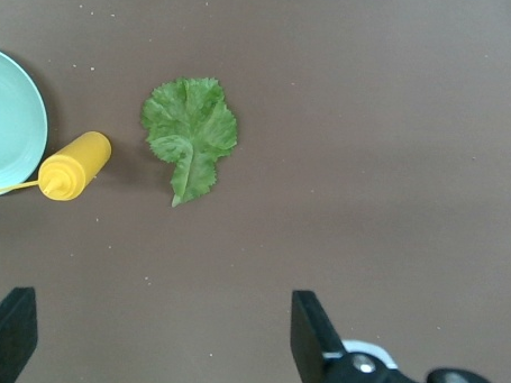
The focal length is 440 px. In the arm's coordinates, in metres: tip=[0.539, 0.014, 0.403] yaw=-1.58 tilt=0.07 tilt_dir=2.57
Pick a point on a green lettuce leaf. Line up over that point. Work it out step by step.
Green lettuce leaf: at (188, 120)
Where the gripper would land: (196, 136)
Offset right in the picture ~ -0.011 m
Offset up in the picture ~ 0.019 m
Picture right, in the arm's axes = (cos(yaw), sin(yaw)) = (cos(-1.58), sin(-1.58)) = (-0.009, -1.000)
Picture up, in the arm's axes = (-sin(yaw), cos(yaw)) = (1.000, -0.009)
Move = offset right * picture right + offset up * picture up = -0.011 * (-0.009, -1.000) + 0.019 * (1.000, -0.009) = (0.019, 0.011) m
New position = tip + move = (0.539, 0.014) + (0.019, 0.011) = (0.558, 0.025) m
Length of the move = sqrt(0.019**2 + 0.011**2) = 0.022 m
Lined up already (within 0.02 m)? 0.022 >= 0.02, so no
